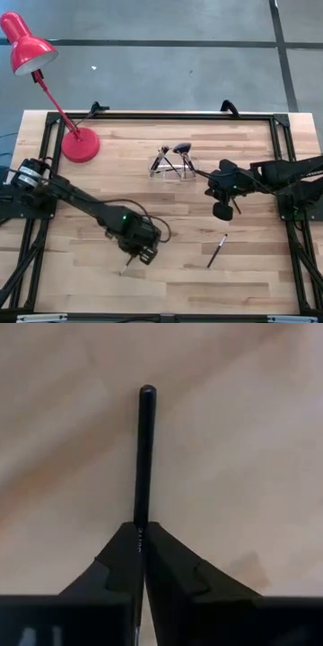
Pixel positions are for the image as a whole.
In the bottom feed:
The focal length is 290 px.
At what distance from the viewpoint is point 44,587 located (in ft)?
0.297

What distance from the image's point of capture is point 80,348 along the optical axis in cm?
6.1

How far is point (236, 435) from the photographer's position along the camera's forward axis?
8.4 cm

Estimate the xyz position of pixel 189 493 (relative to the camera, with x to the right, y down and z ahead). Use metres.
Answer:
(0.008, 0.003, 0.089)

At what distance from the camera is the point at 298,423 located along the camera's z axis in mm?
88

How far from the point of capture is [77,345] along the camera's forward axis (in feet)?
0.199

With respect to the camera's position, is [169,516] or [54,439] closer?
[54,439]

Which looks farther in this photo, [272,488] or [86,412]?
[272,488]

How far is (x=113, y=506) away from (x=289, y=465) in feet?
0.179

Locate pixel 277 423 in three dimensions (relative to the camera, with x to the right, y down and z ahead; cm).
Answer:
(3.1, -1.7, 8.5)

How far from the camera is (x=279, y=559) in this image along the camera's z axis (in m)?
0.116

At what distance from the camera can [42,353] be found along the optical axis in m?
0.059

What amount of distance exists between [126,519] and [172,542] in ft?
0.051

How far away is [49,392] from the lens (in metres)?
0.063

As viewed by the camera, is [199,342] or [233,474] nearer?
[199,342]

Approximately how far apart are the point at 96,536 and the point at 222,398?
0.052 m

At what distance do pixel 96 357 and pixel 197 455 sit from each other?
0.122ft

